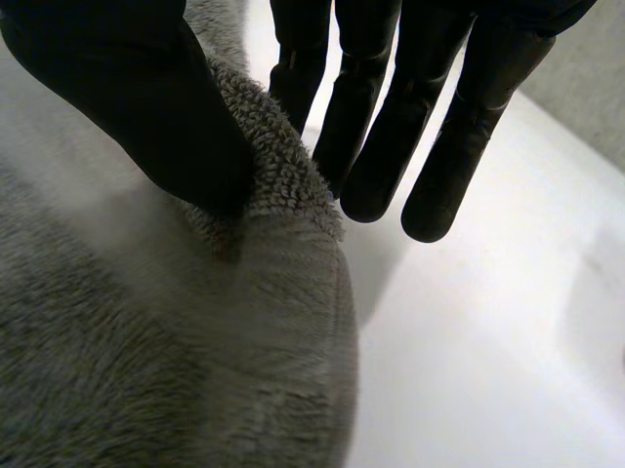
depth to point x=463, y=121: 11 cm.
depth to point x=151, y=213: 13 cm.
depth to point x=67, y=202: 12 cm.
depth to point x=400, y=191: 22 cm.
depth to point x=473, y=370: 15 cm.
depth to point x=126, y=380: 9 cm.
